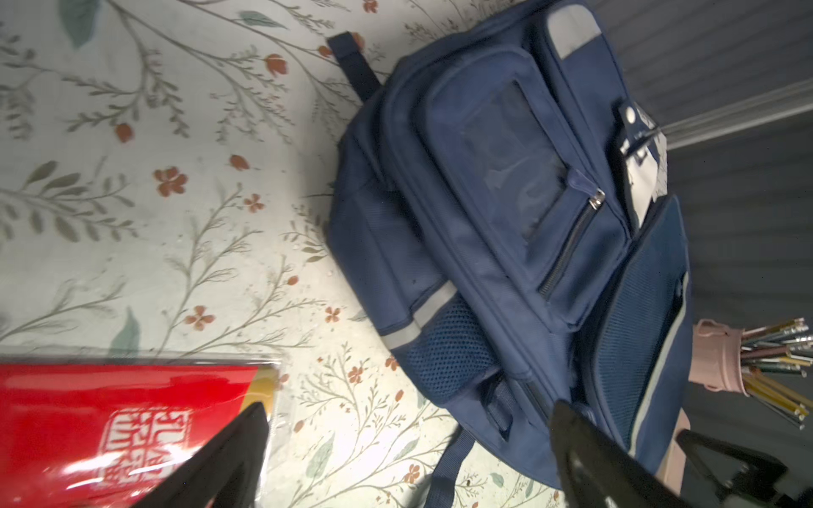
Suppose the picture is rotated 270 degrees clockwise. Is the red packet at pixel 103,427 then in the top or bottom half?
Bottom.
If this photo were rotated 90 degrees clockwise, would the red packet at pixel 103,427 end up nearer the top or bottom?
Top.
